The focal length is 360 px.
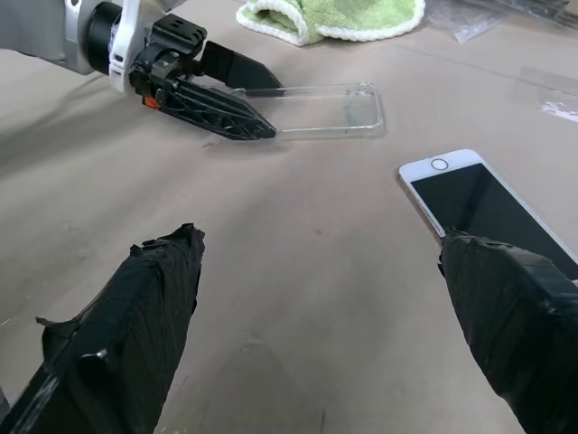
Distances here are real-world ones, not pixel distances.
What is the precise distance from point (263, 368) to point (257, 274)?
5.0 centimetres

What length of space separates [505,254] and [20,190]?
0.964ft

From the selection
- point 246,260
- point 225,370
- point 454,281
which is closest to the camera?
point 454,281

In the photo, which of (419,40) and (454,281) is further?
(419,40)

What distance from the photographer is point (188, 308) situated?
0.091 metres

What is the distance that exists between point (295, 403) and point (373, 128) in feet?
0.635

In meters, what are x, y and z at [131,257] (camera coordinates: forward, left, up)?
(0.077, 0.033, -0.009)

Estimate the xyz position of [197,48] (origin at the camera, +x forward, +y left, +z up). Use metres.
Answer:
(0.253, 0.061, 0.120)

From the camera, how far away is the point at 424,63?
0.318 meters

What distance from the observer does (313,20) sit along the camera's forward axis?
1.137 ft

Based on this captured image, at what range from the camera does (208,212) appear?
225mm

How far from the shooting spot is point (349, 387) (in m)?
0.150

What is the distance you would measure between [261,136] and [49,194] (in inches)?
6.03

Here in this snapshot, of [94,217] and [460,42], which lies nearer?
[94,217]

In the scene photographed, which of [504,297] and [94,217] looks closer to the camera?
[504,297]

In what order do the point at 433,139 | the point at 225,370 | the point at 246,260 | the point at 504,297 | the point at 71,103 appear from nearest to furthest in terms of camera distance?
the point at 504,297, the point at 225,370, the point at 246,260, the point at 433,139, the point at 71,103

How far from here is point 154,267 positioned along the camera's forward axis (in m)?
0.072

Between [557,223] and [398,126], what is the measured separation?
4.67 inches

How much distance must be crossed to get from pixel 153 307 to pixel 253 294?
0.395 ft

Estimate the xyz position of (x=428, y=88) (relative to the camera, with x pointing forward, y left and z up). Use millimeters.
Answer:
(292, -119, 106)

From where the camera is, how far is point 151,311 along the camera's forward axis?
0.067 metres

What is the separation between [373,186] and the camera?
0.748ft

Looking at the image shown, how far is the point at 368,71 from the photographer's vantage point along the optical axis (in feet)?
1.031
